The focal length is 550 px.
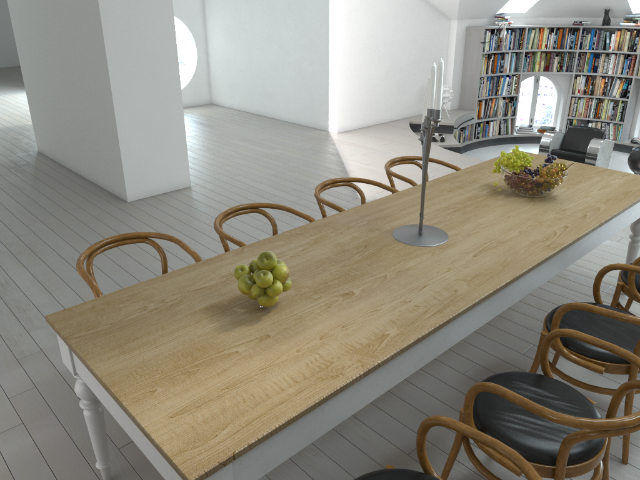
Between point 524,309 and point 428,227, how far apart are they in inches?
49.3

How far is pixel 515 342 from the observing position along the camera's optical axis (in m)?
3.22

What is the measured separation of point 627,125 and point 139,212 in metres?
8.41

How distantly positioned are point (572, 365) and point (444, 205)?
3.64ft

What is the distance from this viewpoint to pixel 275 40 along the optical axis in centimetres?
854

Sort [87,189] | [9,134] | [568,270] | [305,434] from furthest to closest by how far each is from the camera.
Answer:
[9,134] → [87,189] → [568,270] → [305,434]

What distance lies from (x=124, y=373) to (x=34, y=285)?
2587 mm

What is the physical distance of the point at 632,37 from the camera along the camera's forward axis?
29.7 ft

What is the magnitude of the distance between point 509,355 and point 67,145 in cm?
532

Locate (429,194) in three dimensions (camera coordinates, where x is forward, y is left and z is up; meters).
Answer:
(3.21, -0.64, 0.17)

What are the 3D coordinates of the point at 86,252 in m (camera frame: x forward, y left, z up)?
(2.69, 1.13, -0.14)

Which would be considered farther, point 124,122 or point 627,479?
point 124,122

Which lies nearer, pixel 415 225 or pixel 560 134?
pixel 415 225

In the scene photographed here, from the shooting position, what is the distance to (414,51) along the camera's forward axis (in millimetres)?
8736

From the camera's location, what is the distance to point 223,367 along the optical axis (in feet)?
5.67

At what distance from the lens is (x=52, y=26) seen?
224 inches

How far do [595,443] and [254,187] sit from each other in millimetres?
4439

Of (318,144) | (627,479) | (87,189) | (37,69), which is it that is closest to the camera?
(627,479)

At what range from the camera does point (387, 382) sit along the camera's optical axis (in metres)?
1.89

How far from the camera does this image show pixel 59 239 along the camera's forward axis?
15.1 ft

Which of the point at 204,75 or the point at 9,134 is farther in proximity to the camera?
the point at 204,75

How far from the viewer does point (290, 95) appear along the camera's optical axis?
8.63m

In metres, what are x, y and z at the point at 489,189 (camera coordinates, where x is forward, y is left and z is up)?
(3.29, -1.01, 0.20)
